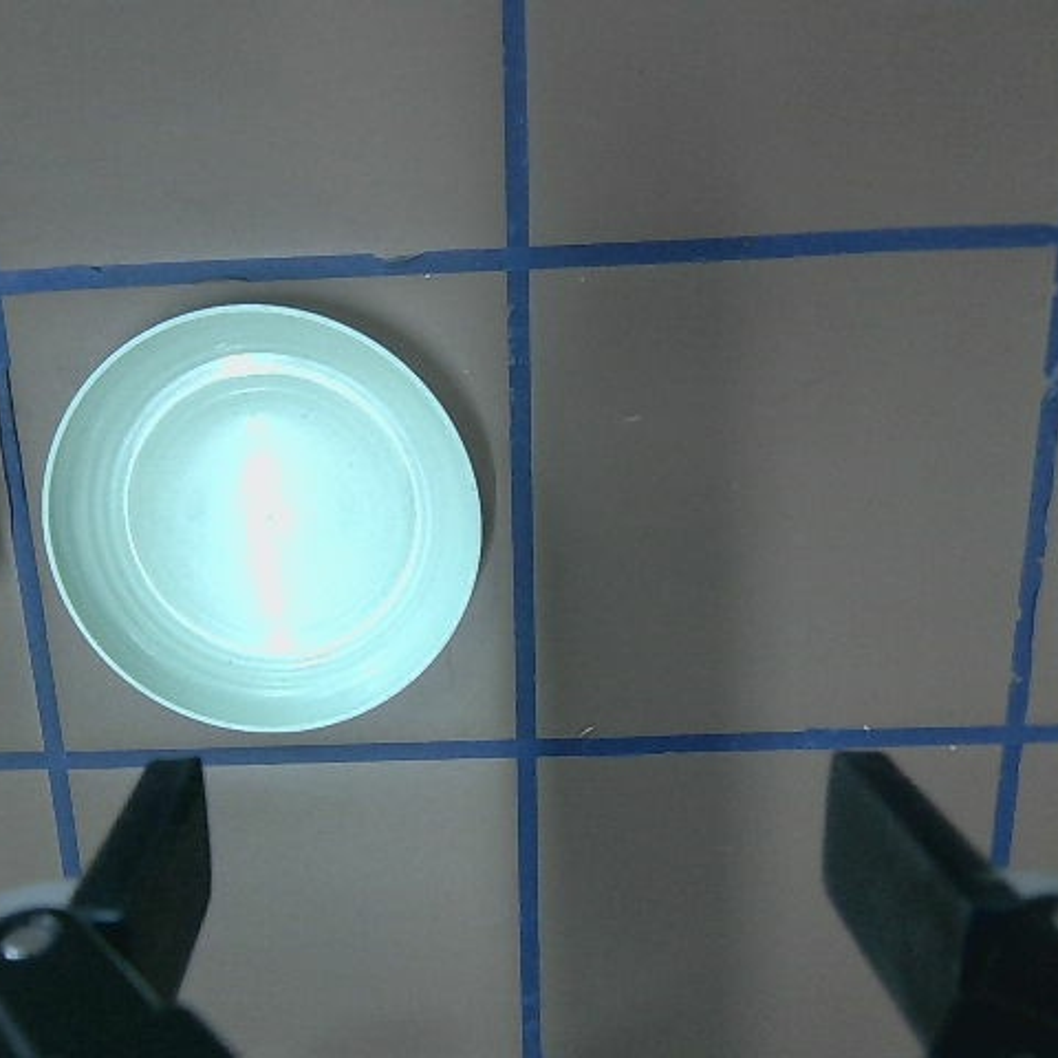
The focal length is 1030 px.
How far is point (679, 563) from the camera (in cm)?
48.7
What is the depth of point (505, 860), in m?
0.53
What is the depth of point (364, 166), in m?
0.45
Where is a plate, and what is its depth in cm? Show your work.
Pixel: (263, 508)
Edges: (42, 517), (479, 517)
Size in the image = 479 - 42 = 437 px
Real size ≈ 19.6 cm
Depth = focal length × real size / size in the image = 1030 × 19.6 / 437 = 46.2 cm
